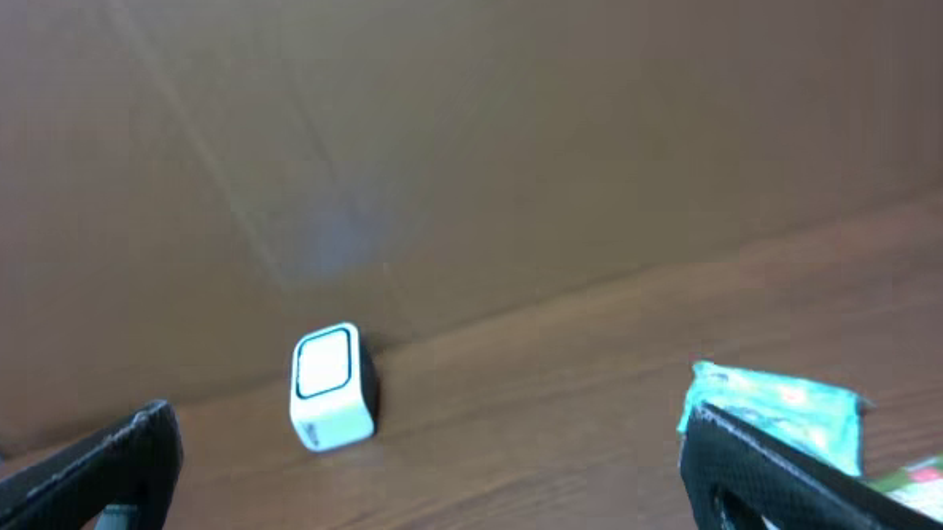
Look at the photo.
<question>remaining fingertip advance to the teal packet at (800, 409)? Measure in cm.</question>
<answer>That'd be 23.3cm.</answer>
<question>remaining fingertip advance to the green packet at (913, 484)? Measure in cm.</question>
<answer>That'd be 17.8cm.</answer>
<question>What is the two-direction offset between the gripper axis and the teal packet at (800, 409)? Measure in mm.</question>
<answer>Go 283mm right and 208mm down.</answer>
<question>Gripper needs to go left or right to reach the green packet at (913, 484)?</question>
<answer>I'm going with right.</answer>
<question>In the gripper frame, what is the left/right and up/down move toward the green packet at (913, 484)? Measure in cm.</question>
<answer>It's 32.5cm right and 22.1cm down.</answer>
